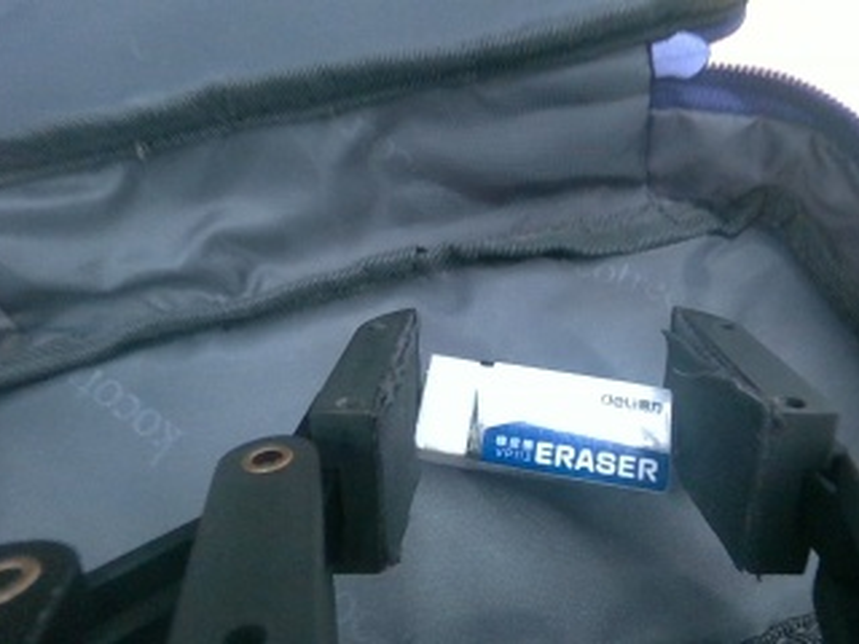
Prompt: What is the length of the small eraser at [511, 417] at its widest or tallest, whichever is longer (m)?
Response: 0.038 m

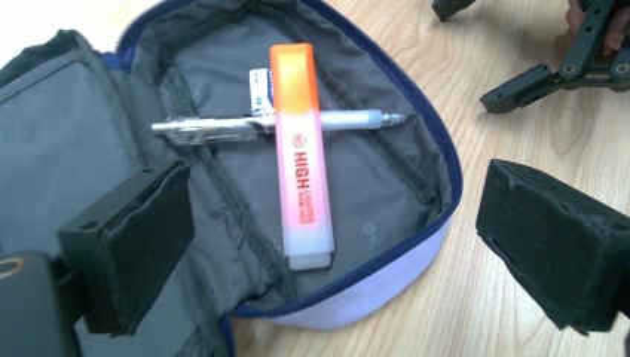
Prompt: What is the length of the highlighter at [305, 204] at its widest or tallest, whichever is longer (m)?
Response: 0.120 m

